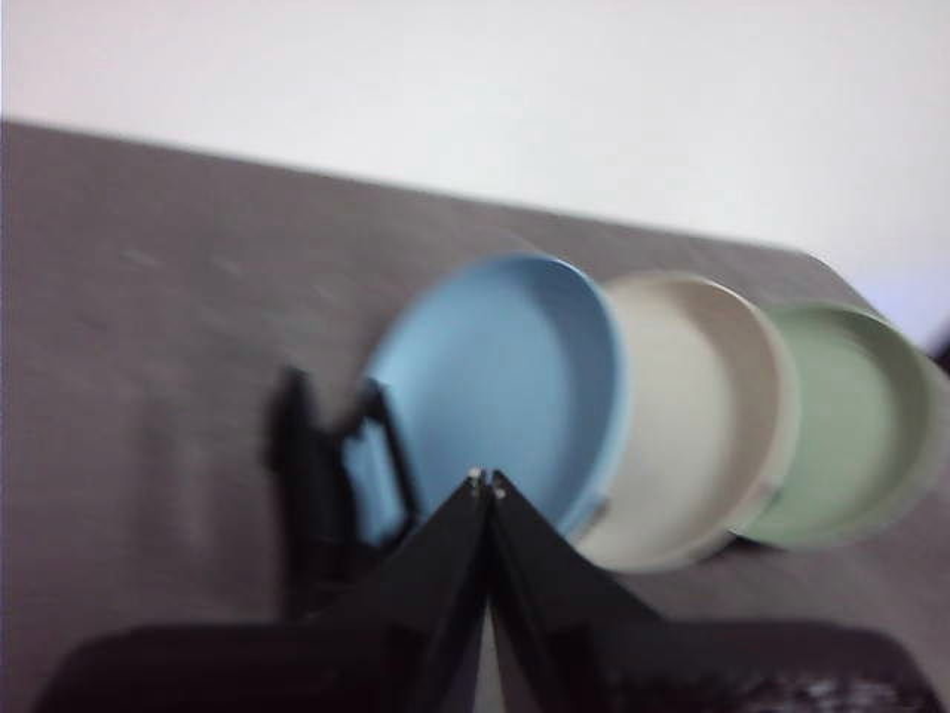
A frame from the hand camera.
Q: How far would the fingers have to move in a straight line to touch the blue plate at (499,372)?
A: 27.9 centimetres
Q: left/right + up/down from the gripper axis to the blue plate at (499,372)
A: 0.8 centimetres to the right; 8.0 centimetres down
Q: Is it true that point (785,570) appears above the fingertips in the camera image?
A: no
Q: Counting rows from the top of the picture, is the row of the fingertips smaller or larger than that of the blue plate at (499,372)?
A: larger
